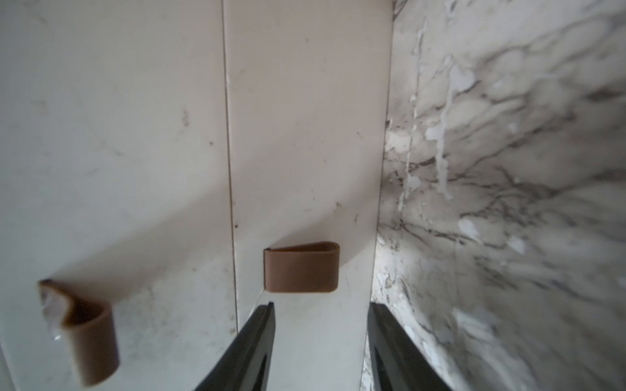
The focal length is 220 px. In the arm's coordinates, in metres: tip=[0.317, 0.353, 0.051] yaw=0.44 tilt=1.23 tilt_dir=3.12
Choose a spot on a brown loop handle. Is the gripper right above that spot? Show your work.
Brown loop handle: pixel (302, 267)
Where the gripper would land: (315, 318)
Error right in the image ≈ -0.010 m
Error up in the image ≈ 0.018 m
Image right, in the arm's axes = (cos(yaw), sin(yaw)) = (cos(0.44), sin(0.44)) = (0.905, 0.426)
Image up, in the arm's axes = (-sin(yaw), cos(yaw)) = (-0.426, 0.905)
Move = error right × image right + error up × image up = -0.010 × (0.905, 0.426) + 0.018 × (-0.426, 0.905) = (-0.017, 0.012) m
New position = tip + move = (0.317, 0.353) + (-0.017, 0.012) = (0.300, 0.365) m
Length of the move = √((-0.017)² + 0.012²) = 0.021 m
Lined up (within 0.02 m)? 0.021 ≥ 0.02, so no
